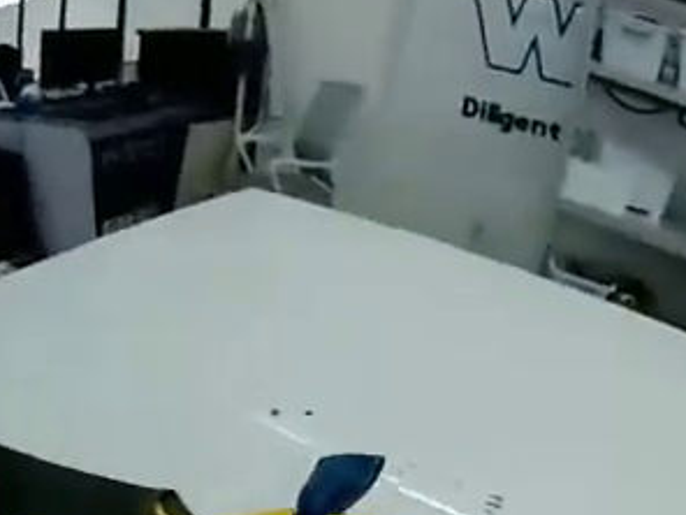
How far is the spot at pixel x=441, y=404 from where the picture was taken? 51.3 cm
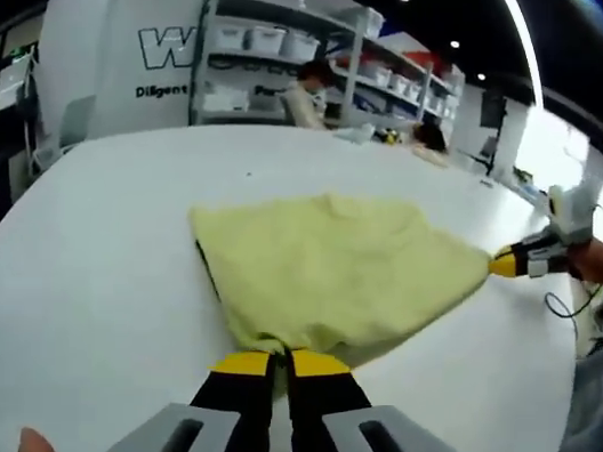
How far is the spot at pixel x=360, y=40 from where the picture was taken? 195.6 cm
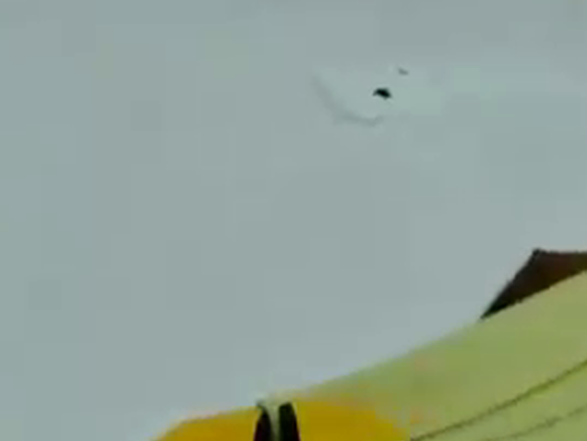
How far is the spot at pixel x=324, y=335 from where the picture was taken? 15.0 cm
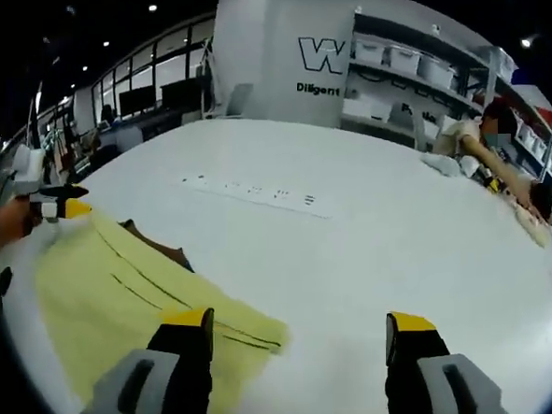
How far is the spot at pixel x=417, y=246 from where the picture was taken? 20.2 cm
